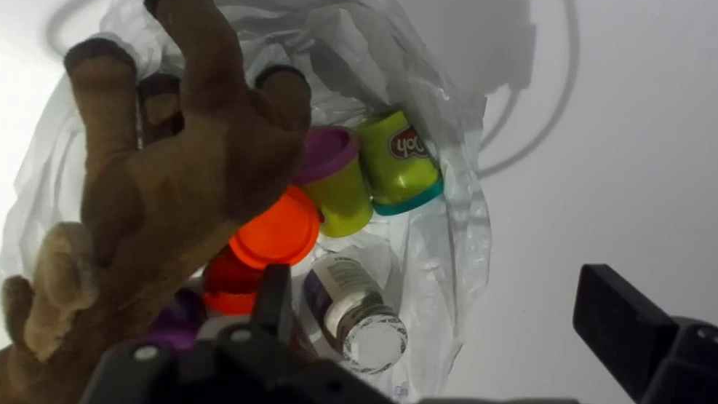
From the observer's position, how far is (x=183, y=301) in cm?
32.1

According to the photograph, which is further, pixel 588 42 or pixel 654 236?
pixel 654 236

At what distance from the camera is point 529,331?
0.464m

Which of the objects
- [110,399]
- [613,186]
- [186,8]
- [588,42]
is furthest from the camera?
[613,186]

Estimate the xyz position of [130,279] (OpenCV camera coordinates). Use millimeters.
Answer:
(-87, 30, 200)

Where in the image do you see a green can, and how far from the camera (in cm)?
[398, 161], 31.5 cm

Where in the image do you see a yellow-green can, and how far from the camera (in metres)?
[343,202], 0.311 metres

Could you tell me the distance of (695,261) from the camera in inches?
20.08

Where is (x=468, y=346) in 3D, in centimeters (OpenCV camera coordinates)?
(9.1, 11.9, 44.5)

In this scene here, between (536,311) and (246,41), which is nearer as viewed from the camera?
(246,41)

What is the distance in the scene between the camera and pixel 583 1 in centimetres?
38.1

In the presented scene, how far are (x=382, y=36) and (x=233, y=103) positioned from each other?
0.331ft

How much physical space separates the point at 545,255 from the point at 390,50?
24.6 centimetres

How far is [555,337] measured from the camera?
1.566ft

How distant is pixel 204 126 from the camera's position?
20.2cm

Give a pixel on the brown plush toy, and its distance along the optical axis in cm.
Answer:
[180,199], 20.0 cm

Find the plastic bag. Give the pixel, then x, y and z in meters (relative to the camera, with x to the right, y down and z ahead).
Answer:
(465, 234), at (0.064, 0.020, 0.324)

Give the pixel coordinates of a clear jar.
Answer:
(354,313)

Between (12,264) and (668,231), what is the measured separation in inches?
19.73

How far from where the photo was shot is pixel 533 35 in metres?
0.375

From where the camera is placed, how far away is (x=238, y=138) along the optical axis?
20.4 centimetres

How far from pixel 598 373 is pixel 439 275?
10.28 inches

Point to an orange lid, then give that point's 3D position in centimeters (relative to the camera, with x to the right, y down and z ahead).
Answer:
[276,228], at (-4.5, 1.4, 28.9)
